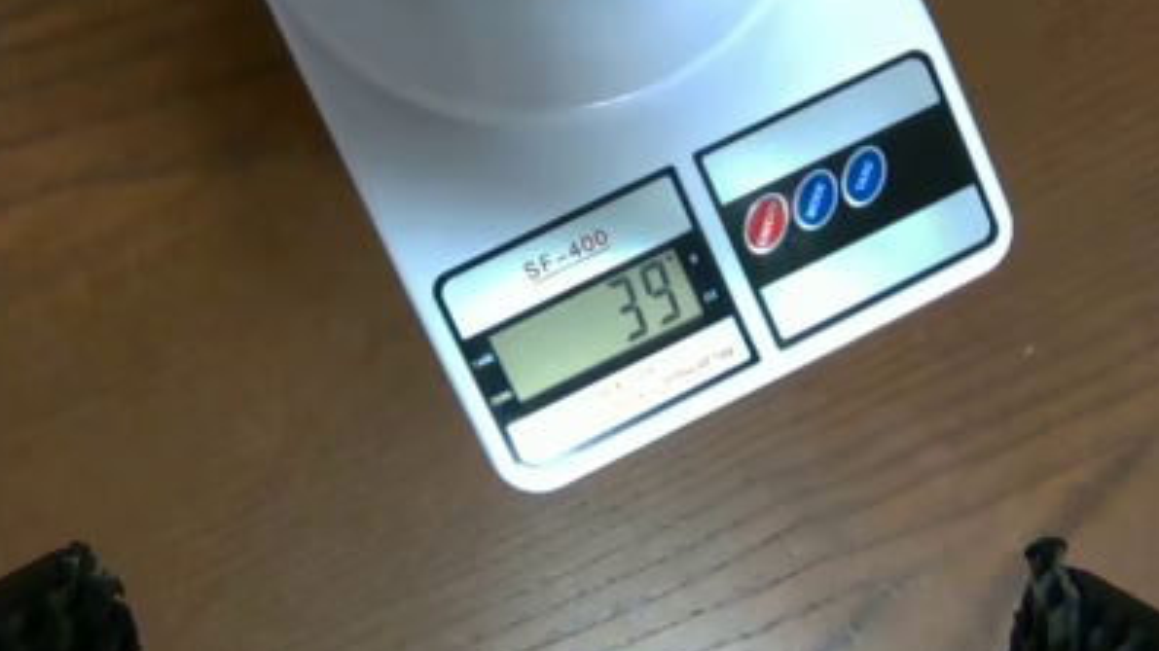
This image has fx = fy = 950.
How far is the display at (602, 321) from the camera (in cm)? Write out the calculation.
True span ~ 5.1 cm
Opposite edges: (505, 367), (687, 282)
Span in pixels = sqrt((687 - 505)**2 + (367 - 282)**2) = 201 px
Distance from the camera = focal length * true span / span in pixels = 950 * 5.1 / 201 = 24.1 cm
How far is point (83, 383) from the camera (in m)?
0.248
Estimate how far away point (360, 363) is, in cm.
25.4
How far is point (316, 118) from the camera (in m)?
0.256
